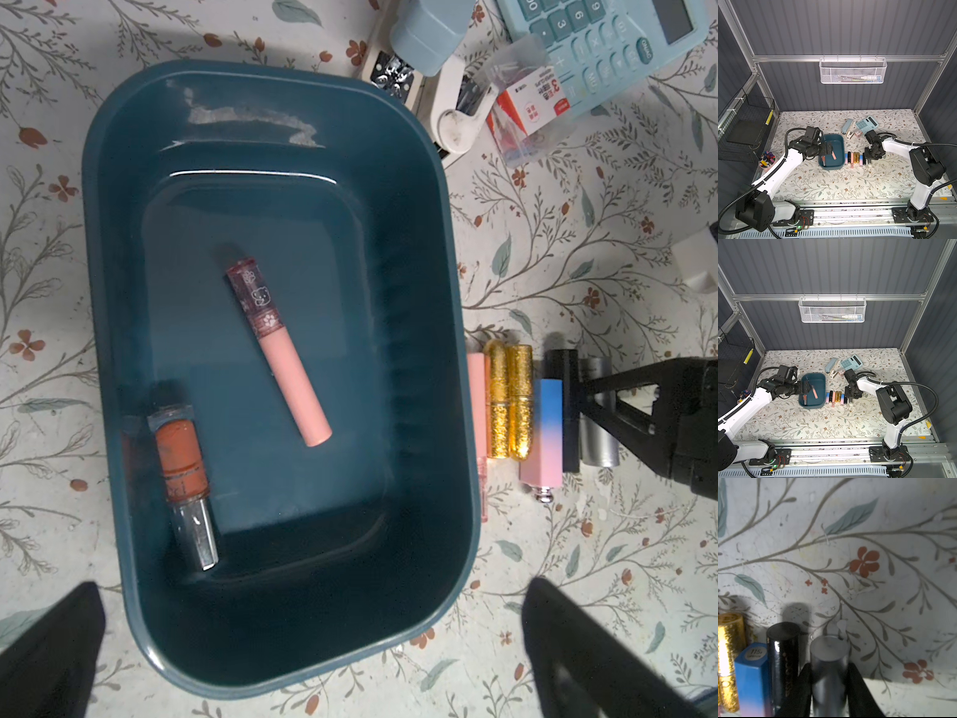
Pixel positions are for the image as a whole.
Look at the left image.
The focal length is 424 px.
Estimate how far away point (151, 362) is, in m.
0.220
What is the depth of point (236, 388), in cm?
23.5
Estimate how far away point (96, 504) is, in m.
0.213
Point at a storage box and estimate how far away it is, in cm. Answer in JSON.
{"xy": [417, 258], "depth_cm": 23.5}
